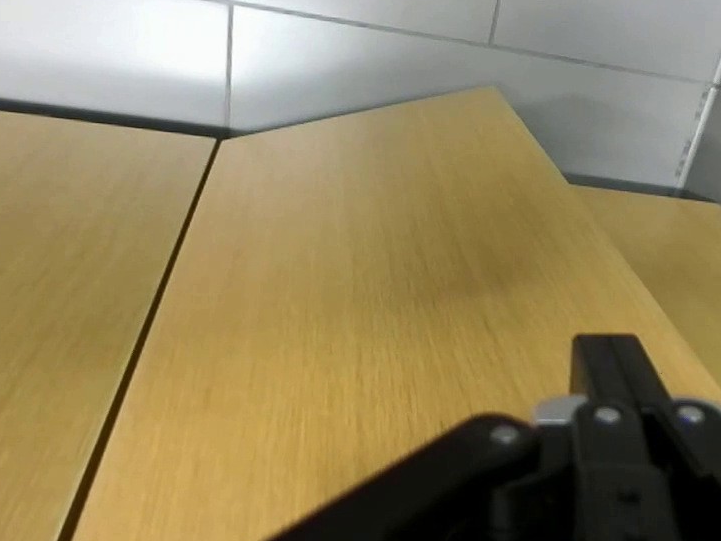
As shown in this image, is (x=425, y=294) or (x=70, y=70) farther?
(x=70, y=70)

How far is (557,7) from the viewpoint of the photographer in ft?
2.837

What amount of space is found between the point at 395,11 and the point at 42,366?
59.8 centimetres

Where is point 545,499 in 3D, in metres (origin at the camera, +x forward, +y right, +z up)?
(0.118, 0.031, -0.038)

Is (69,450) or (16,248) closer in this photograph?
(69,450)

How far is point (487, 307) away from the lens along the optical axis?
444 millimetres

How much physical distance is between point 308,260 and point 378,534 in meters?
0.438

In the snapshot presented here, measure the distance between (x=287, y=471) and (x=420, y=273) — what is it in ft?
0.601

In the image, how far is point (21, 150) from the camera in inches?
28.64

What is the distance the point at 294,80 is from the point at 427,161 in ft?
1.026

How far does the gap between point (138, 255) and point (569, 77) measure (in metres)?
0.580

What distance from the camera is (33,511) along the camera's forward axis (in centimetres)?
35.0

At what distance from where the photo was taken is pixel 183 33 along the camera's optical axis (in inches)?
34.83

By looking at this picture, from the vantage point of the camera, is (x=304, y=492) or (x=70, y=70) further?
(x=70, y=70)

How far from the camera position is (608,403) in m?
0.124

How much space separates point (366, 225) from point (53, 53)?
521 millimetres

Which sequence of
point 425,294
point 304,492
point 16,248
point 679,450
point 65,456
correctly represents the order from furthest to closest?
point 16,248, point 425,294, point 65,456, point 304,492, point 679,450

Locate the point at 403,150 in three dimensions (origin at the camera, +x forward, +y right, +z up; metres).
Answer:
(0.688, 0.041, 0.111)

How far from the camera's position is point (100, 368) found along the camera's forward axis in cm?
44.9

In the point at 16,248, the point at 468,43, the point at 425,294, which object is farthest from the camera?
the point at 468,43

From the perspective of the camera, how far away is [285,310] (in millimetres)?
476

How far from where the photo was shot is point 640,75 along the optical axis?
2.932 feet

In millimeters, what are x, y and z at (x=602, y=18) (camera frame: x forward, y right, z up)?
(869, 292, 305)
